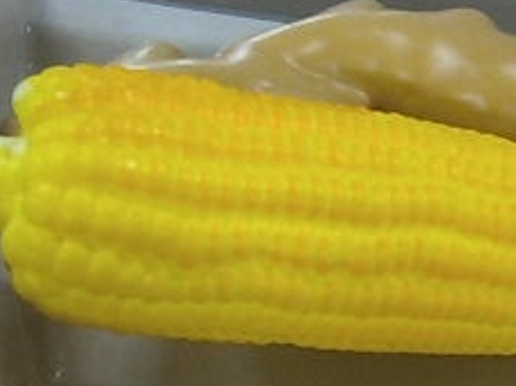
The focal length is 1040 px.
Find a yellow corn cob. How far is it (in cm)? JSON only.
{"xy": [180, 207], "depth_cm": 18.2}
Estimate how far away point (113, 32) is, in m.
0.27
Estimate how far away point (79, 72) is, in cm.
18.8
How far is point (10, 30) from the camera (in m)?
0.26
